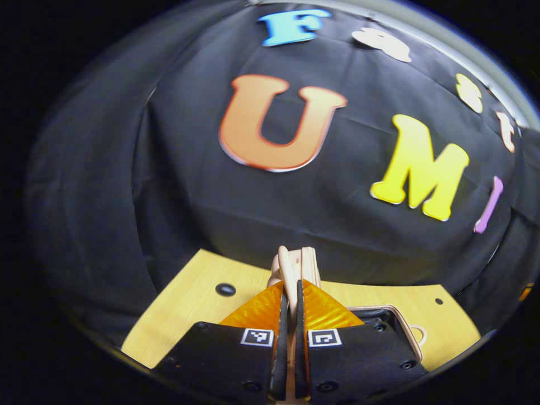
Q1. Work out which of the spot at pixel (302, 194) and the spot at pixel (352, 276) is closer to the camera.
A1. Looking at the spot at pixel (302, 194) and the spot at pixel (352, 276), the camera sits closer to the spot at pixel (302, 194).

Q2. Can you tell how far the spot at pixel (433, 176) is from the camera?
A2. The spot at pixel (433, 176) sits 34.2 centimeters from the camera.

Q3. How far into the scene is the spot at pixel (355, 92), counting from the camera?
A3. In camera coordinates, the spot at pixel (355, 92) has a depth of 32.5 centimeters.

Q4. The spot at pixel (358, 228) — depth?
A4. The z-distance from the camera to the spot at pixel (358, 228) is 43.2 centimeters.

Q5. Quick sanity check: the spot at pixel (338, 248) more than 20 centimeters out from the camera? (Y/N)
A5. Y.

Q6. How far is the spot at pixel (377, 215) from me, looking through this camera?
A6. From where the picture was taken, the spot at pixel (377, 215) is about 41.0 centimeters away.

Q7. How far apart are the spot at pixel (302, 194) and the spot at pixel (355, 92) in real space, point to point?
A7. The actual distance between the spot at pixel (302, 194) and the spot at pixel (355, 92) is close to 33.3 centimeters.

